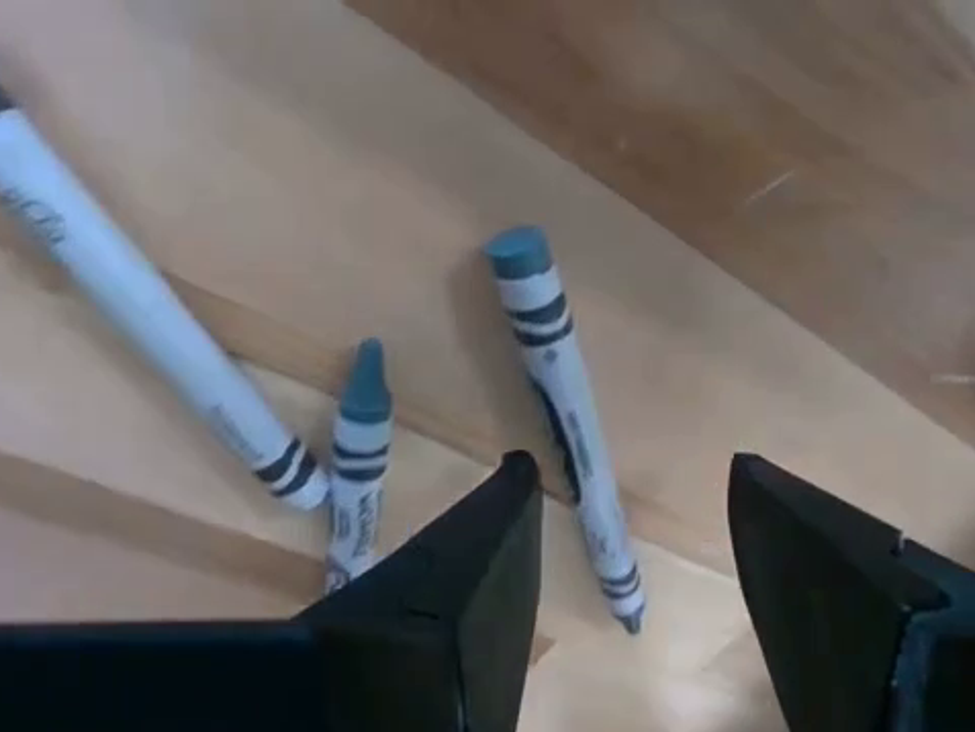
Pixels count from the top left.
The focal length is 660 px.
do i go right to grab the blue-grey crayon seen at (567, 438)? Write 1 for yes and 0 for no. 0
